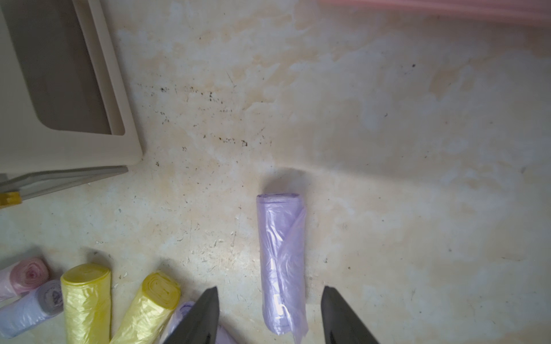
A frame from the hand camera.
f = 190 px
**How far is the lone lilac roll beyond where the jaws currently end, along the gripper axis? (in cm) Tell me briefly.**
Still 4 centimetres.

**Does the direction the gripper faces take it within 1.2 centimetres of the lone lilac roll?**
no

